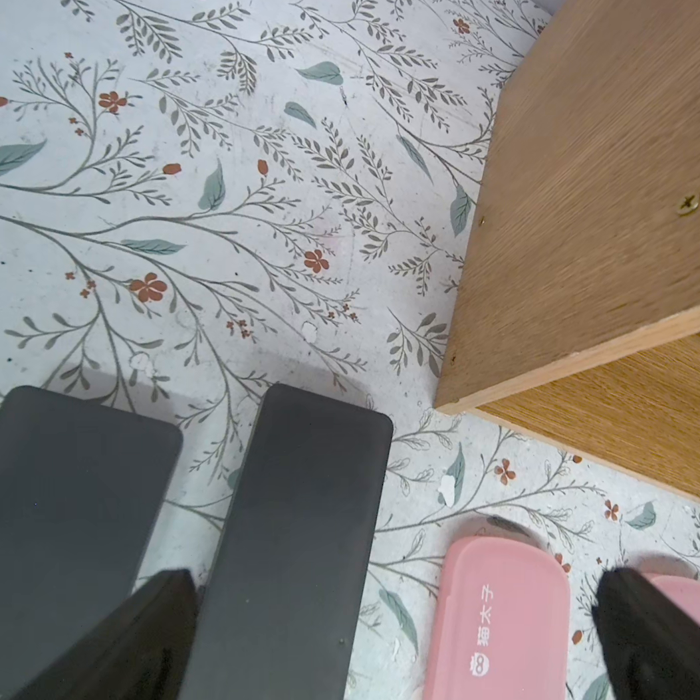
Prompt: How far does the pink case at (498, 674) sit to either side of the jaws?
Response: 0.046 meters to the right

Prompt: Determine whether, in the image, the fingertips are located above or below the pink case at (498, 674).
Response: above

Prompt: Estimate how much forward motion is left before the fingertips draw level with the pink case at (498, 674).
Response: 0.068 meters

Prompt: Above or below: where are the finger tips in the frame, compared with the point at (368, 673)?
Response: above

